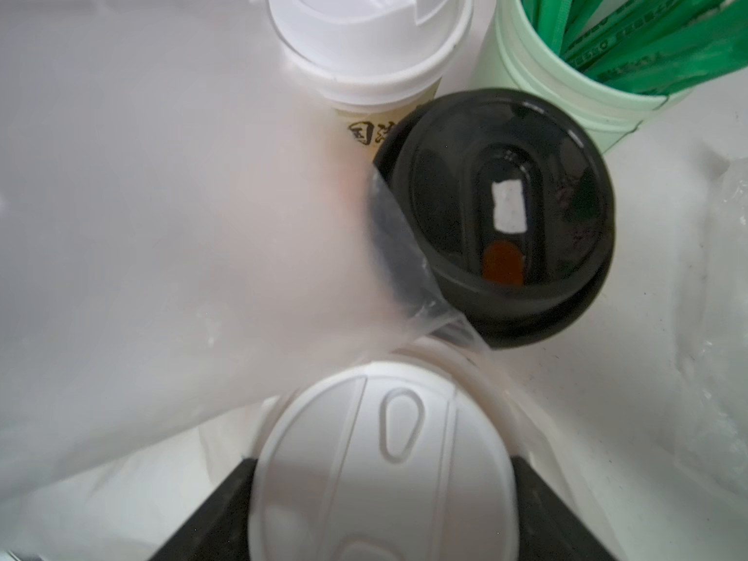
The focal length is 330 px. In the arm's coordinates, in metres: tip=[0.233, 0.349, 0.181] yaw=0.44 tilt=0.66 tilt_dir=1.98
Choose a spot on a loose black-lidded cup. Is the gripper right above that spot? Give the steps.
Loose black-lidded cup: pixel (495, 216)
Where the gripper would land: (384, 475)
Error right in the image ≈ 0.035 m
Error up in the image ≈ 0.073 m
Image right, in the arm's axes = (cos(yaw), sin(yaw)) = (cos(0.44), sin(0.44)) = (0.905, 0.426)
Image up, in the arm's axes = (-sin(yaw), cos(yaw)) = (-0.426, 0.905)
Move = error right × image right + error up × image up = 0.035 × (0.905, 0.426) + 0.073 × (-0.426, 0.905) = (0.001, 0.081) m
Goal = tip + move = (0.233, 0.349) + (0.001, 0.081) = (0.234, 0.430) m
Length of the move = √(0.001² + 0.081²) = 0.081 m
Lined up (within 0.02 m)? 0.081 ≥ 0.02, so no
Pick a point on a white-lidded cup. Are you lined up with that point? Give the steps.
White-lidded cup: pixel (388, 419)
Where the gripper would land: (384, 475)
Error right in the image ≈ 0.000 m
Error up in the image ≈ 0.017 m
Image right, in the arm's axes = (cos(yaw), sin(yaw)) = (cos(0.44), sin(0.44)) = (0.905, 0.426)
Image up, in the arm's axes = (-sin(yaw), cos(yaw)) = (-0.426, 0.905)
Move = error right × image right + error up × image up = 0.000 × (0.905, 0.426) + 0.017 × (-0.426, 0.905) = (-0.007, 0.015) m
Goal = tip + move = (0.233, 0.349) + (-0.007, 0.015) = (0.226, 0.364) m
Length of the move = √((-0.007)² + 0.015²) = 0.017 m
Lined up (within 0.02 m)? 0.017 < 0.02, so yes
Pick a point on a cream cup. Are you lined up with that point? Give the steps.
Cream cup: pixel (363, 132)
Where the gripper would land: (384, 475)
Error right in the image ≈ -0.010 m
Error up in the image ≈ 0.127 m
Image right, in the arm's axes = (cos(yaw), sin(yaw)) = (cos(0.44), sin(0.44)) = (0.905, 0.426)
Image up, in the arm's axes = (-sin(yaw), cos(yaw)) = (-0.426, 0.905)
Move = error right × image right + error up × image up = -0.010 × (0.905, 0.426) + 0.127 × (-0.426, 0.905) = (-0.063, 0.111) m
Goal = tip + move = (0.233, 0.349) + (-0.063, 0.111) = (0.170, 0.460) m
Length of the move = √((-0.063)² + 0.111²) = 0.128 m
Lined up (within 0.02 m)? 0.128 ≥ 0.02, so no
